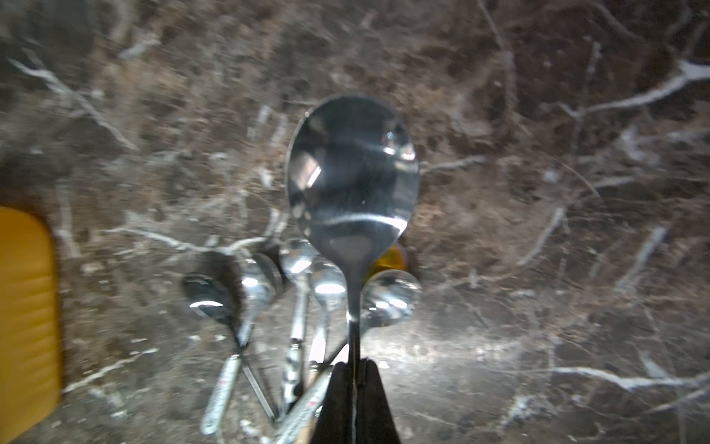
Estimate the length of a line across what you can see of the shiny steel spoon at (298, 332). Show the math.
Physical size ≈ 12.2 cm
Opposite edges: (298, 238), (298, 395)
Apparent size = 395 - 238 = 157 px
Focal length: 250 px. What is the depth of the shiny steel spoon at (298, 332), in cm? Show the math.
Depth = focal length · physical size / apparent size = 250 · 12.2 / 157 = 19.4 cm
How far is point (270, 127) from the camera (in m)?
0.20
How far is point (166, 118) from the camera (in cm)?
21.6
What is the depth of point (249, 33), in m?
0.19
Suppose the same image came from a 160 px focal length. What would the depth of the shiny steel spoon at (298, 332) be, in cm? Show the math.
Depth = focal length · physical size / apparent size = 160 · 12.2 / 157 = 12.4 cm
